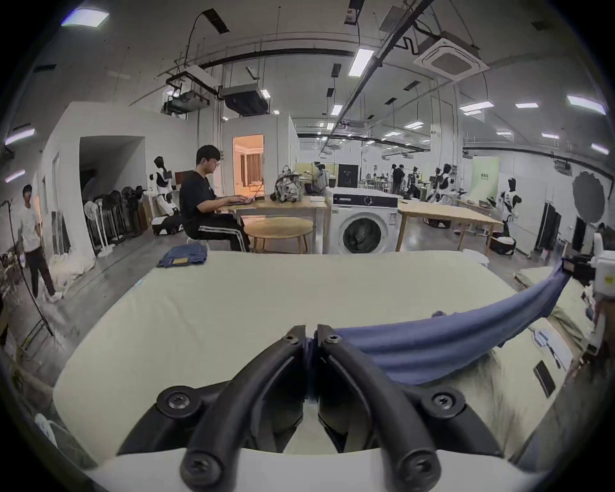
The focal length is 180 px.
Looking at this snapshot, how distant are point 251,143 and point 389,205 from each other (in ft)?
20.116

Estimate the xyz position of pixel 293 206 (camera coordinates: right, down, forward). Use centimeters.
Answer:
(-12.2, -33.5, 151.0)

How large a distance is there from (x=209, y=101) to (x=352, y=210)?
6080 millimetres

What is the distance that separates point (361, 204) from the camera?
141.5 cm

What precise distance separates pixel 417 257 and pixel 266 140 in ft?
20.052

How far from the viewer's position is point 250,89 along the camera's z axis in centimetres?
348.2

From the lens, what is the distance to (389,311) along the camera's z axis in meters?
0.584

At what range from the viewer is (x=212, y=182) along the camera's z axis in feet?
16.864

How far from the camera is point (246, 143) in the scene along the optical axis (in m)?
5.771

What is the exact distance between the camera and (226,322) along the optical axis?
0.510 metres

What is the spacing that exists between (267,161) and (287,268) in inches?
230.40

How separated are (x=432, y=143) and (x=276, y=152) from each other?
18.821 ft

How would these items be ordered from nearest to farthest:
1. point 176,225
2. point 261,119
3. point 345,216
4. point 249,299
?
point 249,299, point 345,216, point 176,225, point 261,119

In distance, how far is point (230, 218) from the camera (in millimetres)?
1648

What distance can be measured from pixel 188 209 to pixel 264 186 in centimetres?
506.9

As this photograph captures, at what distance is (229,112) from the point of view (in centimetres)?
497.0

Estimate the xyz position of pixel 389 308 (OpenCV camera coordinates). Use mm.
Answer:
(297, 227, 599)

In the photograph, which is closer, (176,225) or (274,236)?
(274,236)

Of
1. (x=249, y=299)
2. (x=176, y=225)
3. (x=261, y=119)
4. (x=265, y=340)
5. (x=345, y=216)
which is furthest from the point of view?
(x=261, y=119)

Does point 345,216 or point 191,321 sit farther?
point 345,216

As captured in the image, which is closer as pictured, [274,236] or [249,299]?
[249,299]

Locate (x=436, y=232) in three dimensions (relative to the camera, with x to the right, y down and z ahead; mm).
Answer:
(3055, -334, 3625)

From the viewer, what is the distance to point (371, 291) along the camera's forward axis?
697 millimetres
